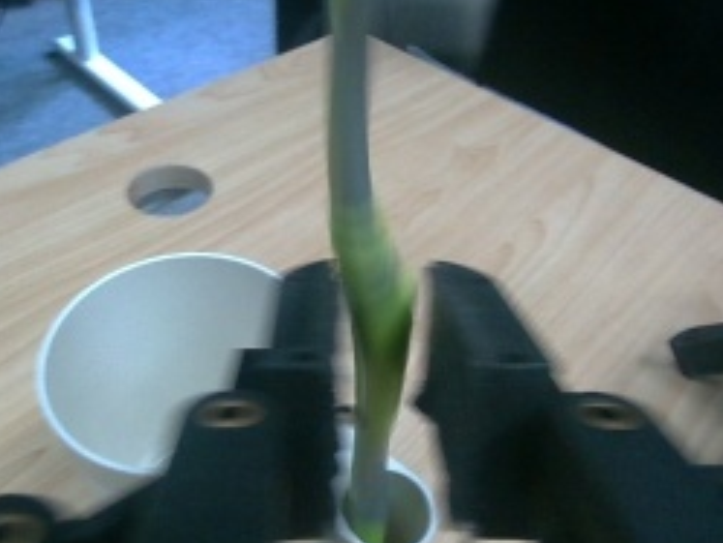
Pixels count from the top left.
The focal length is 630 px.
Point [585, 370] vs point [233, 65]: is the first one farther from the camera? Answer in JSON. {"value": false}
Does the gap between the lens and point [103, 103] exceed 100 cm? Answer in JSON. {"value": true}
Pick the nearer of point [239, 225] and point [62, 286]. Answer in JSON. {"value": "point [62, 286]"}
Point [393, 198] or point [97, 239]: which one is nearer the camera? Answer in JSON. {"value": "point [97, 239]"}
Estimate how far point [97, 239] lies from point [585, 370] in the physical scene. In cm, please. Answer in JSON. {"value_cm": 25.6}
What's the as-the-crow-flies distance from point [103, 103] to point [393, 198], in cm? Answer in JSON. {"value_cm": 128.4}
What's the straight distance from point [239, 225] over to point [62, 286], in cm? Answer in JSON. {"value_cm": 9.8}
